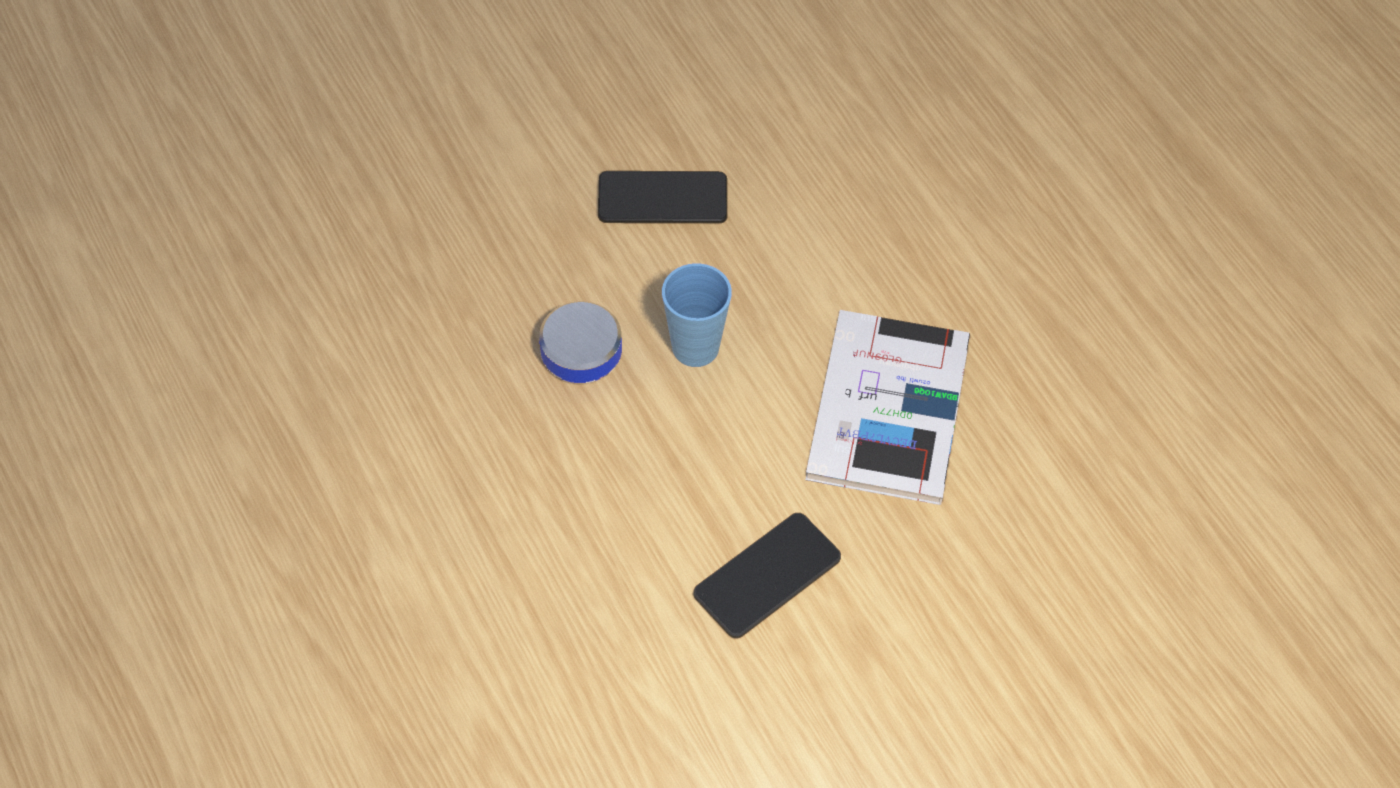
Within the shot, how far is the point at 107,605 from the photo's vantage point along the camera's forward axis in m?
2.091

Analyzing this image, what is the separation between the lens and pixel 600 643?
207.6cm

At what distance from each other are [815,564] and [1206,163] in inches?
26.73

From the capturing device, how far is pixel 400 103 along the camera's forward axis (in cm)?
242.9

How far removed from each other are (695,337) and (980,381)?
0.304 m

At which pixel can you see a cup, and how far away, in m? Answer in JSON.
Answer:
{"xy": [696, 312], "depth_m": 2.247}

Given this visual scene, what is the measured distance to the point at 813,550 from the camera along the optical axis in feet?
6.968

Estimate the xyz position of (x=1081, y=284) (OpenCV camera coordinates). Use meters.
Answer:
(0.408, -0.117, 2.308)

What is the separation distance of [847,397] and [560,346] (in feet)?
0.981

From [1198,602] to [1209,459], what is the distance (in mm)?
165

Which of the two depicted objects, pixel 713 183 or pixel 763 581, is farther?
pixel 713 183

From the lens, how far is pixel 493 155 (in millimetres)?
2391

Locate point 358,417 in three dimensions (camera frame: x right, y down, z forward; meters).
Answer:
(-0.350, 0.024, 2.208)

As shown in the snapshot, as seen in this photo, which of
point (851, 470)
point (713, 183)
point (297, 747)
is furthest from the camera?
point (713, 183)

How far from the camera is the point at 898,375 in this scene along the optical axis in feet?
7.299

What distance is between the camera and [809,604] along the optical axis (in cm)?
210.1

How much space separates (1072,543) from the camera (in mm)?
2141
